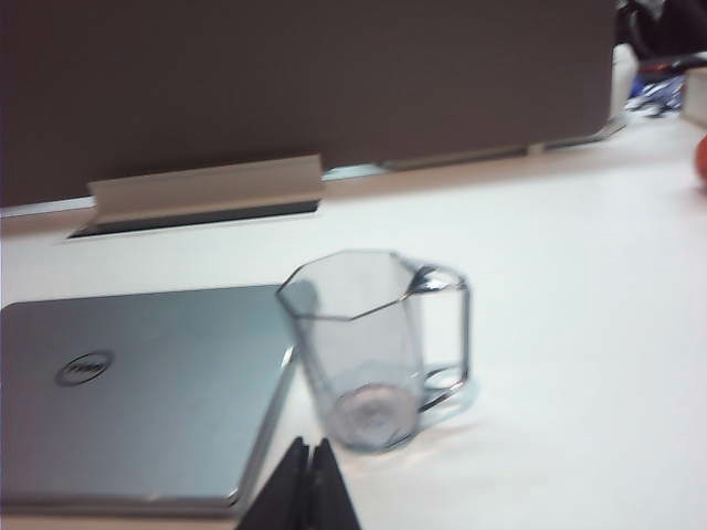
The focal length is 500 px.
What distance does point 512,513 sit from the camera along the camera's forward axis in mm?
253

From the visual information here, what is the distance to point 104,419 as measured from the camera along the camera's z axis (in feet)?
1.094

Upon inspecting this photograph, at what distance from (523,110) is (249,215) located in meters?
0.419

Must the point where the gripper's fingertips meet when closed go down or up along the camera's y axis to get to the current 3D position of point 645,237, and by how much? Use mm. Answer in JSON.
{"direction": "up", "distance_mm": 62}

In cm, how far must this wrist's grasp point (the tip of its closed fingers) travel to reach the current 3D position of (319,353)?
16.9

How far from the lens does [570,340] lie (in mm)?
365

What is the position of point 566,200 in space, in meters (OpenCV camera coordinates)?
(0.243, -0.074, 0.593)

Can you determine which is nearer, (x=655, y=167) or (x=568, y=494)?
(x=568, y=494)

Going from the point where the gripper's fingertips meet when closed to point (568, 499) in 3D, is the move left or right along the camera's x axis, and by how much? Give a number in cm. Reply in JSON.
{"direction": "right", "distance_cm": 11.4}

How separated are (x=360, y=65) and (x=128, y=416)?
0.545 metres

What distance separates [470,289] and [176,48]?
21.29 inches

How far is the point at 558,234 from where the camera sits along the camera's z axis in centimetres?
51.7

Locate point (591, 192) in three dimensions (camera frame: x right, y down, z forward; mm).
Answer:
(277, -85, 603)

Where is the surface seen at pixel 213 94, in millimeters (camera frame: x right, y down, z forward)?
(-212, -245, 731)

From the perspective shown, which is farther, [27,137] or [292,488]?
[27,137]

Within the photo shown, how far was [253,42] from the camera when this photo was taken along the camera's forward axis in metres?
0.689

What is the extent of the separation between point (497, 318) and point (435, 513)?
180 millimetres

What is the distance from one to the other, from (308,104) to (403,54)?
0.151 m

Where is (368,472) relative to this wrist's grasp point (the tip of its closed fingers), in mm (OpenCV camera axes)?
(14, 82, 193)

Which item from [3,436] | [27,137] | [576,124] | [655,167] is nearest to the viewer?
[3,436]

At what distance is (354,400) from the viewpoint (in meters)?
0.277

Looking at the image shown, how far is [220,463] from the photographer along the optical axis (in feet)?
0.941

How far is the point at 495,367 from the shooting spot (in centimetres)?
35.2

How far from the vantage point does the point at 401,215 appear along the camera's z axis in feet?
2.053

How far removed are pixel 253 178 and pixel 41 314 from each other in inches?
14.16

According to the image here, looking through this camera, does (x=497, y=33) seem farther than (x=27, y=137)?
No

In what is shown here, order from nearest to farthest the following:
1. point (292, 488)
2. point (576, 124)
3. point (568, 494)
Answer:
point (292, 488), point (568, 494), point (576, 124)
